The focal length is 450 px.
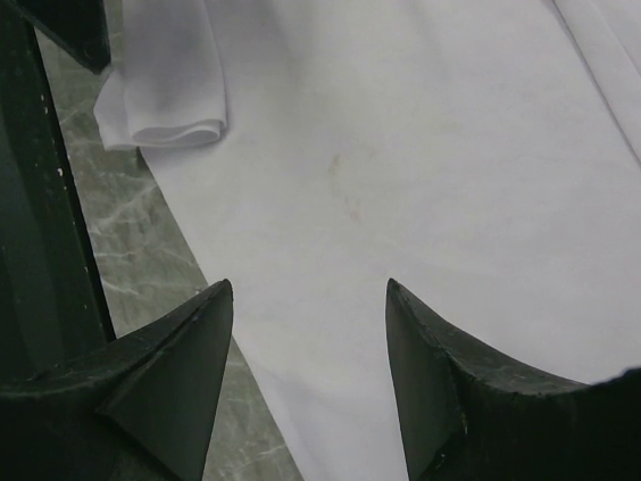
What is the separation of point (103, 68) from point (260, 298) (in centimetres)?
16.9

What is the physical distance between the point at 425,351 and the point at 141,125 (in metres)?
0.288

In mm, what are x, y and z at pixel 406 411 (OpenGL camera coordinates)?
(21, -42, -110)

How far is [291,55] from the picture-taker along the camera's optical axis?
314 mm

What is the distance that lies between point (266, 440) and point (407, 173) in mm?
200

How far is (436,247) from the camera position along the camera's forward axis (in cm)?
28.6

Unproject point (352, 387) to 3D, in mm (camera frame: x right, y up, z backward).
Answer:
(21, -95, -290)

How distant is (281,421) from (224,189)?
16.2 cm

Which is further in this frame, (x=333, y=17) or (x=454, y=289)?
(x=333, y=17)

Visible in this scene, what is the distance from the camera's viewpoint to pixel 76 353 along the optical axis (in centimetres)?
32.5

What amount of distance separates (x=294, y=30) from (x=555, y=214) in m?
0.214

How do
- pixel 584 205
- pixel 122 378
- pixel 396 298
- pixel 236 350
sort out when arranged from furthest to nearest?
pixel 236 350 → pixel 584 205 → pixel 396 298 → pixel 122 378

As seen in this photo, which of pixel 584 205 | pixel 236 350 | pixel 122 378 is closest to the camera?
pixel 122 378

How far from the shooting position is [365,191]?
0.297 meters

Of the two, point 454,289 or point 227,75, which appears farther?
point 227,75

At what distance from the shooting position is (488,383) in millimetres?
68

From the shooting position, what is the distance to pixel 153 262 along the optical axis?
0.322 meters

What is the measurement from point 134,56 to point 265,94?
0.364 feet

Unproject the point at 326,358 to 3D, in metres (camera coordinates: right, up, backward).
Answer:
(0.004, -0.077, -0.294)

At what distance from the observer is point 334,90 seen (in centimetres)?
30.6

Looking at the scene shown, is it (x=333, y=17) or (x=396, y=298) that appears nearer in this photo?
(x=396, y=298)

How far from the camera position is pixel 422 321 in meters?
0.106

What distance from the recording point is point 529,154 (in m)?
0.280
